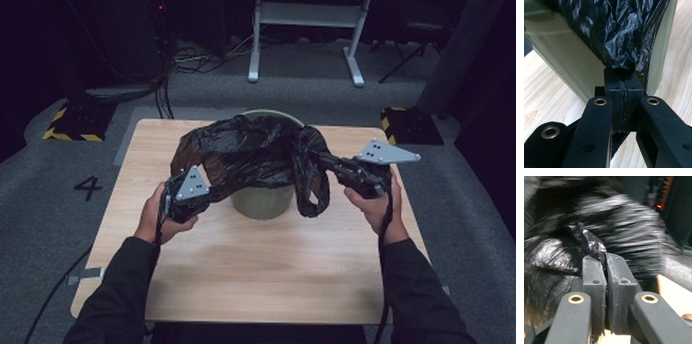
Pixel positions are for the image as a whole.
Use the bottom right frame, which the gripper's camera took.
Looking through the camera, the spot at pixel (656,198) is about 203 cm away.
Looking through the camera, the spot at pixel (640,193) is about 158 cm away.
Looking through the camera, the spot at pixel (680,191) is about 183 cm away.
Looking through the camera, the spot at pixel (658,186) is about 198 cm away.
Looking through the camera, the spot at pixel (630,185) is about 156 cm away.
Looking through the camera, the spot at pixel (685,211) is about 173 cm away.
